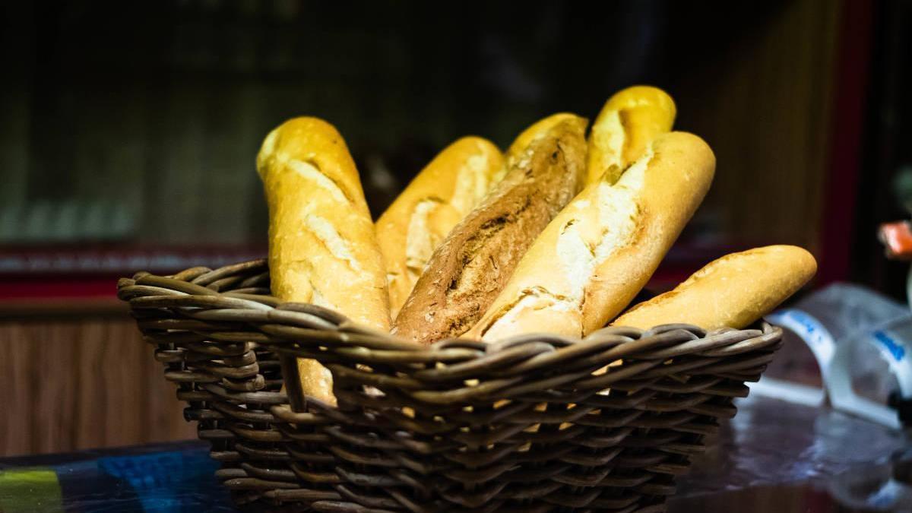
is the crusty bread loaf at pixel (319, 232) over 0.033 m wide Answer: Yes.
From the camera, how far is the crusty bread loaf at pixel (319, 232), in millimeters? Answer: Roughly 794 mm from the viewpoint.
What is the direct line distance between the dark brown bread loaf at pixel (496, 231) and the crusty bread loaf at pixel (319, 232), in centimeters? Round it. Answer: Best guess: 11 cm.
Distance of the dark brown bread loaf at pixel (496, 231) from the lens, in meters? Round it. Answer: Roughly 0.82 m from the viewpoint.
